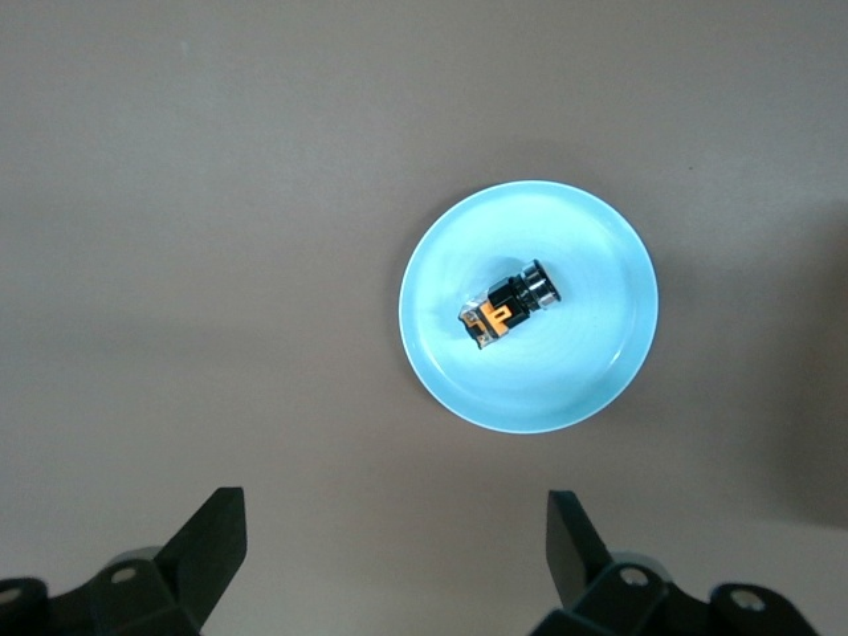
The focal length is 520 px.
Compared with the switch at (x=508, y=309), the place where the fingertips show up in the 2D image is lower.
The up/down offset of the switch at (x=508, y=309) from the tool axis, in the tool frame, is 5.5 cm up.
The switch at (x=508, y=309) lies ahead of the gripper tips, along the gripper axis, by 19.3 cm.
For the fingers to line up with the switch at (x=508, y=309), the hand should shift 6.5 cm to the right.
